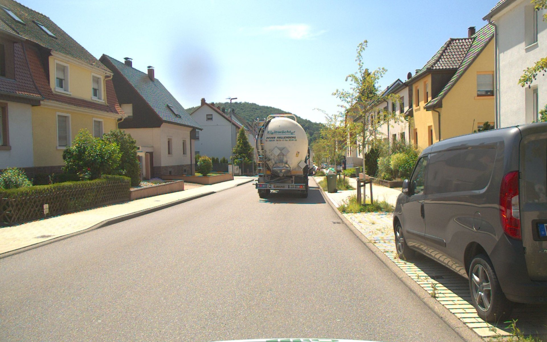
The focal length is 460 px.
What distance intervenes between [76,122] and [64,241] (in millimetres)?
15464

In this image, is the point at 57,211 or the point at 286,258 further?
the point at 57,211

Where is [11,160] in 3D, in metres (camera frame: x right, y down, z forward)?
(-10.83, -0.29, 18.71)

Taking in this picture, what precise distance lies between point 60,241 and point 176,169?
3097 centimetres

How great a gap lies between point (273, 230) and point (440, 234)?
599cm

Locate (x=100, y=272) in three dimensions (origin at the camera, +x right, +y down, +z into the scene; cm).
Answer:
(-266, 149, 688)

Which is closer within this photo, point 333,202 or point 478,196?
point 478,196

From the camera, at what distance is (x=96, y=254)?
8.48m

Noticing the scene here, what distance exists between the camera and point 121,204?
1781cm

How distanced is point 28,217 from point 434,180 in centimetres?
1120

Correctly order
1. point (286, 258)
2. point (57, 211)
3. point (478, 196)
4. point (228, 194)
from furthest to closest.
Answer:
point (228, 194) > point (57, 211) > point (286, 258) > point (478, 196)

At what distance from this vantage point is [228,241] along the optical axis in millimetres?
9767

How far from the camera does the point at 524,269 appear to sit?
399 centimetres

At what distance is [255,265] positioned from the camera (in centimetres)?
731

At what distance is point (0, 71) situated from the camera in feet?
60.4

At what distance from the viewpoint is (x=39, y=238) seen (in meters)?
10.1

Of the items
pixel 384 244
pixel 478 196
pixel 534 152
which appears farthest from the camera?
pixel 384 244

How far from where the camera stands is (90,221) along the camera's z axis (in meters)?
12.5

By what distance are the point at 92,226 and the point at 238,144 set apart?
2163 inches

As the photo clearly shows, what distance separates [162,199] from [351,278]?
15.8 m

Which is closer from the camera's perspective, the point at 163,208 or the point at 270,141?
the point at 163,208

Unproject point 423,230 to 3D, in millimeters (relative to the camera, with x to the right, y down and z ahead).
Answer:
(2004, 818, 6349)

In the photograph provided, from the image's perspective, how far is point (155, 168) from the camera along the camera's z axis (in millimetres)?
36589
